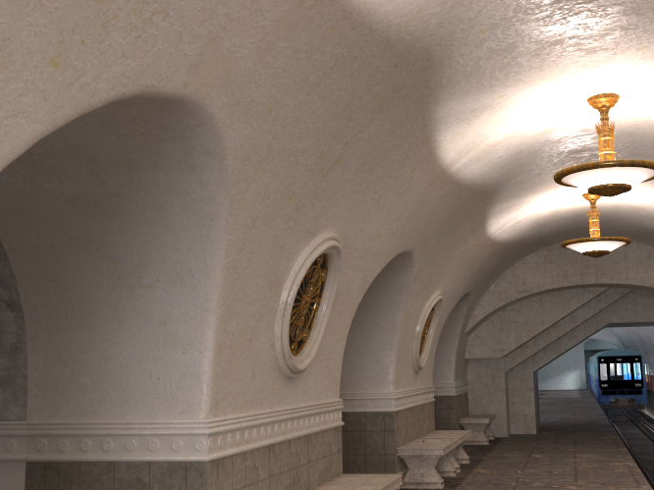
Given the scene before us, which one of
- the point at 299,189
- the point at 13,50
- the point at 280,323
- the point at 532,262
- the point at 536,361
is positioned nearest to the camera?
the point at 13,50

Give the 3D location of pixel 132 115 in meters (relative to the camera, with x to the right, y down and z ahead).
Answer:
(-1.01, -0.67, 4.56)

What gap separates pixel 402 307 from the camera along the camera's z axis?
36.7 ft

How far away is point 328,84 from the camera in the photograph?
542cm

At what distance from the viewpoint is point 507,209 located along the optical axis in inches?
481

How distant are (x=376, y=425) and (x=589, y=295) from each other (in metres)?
8.29

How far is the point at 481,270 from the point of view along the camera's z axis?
602 inches

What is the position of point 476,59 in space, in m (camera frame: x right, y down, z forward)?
(1.13, -1.39, 6.47)

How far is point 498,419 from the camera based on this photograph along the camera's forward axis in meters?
18.8

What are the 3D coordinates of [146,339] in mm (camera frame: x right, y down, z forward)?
(-1172, 614, 5756)

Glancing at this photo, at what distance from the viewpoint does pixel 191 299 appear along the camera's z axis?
5.63m

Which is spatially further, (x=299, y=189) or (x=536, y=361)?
(x=536, y=361)

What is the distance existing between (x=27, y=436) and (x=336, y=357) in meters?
3.34

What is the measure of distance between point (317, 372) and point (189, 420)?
2.47m

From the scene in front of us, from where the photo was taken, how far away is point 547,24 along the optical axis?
621 cm

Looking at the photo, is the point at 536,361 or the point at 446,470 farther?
the point at 536,361

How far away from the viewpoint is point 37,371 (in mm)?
5968

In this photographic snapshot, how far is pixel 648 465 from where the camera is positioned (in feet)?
73.8

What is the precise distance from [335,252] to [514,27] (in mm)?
2408

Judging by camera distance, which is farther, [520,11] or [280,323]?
[280,323]

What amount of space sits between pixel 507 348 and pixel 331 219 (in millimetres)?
12035

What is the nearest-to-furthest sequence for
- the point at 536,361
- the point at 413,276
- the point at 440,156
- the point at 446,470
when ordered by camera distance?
the point at 440,156, the point at 413,276, the point at 446,470, the point at 536,361

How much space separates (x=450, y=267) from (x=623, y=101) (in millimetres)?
4929
